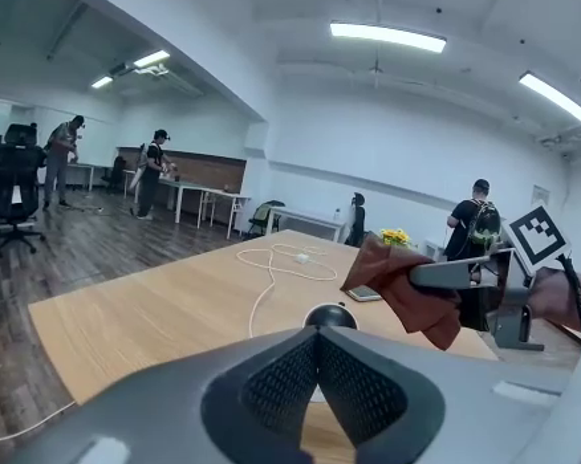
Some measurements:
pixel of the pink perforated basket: pink perforated basket not visible
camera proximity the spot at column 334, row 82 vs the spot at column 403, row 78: the spot at column 403, row 78
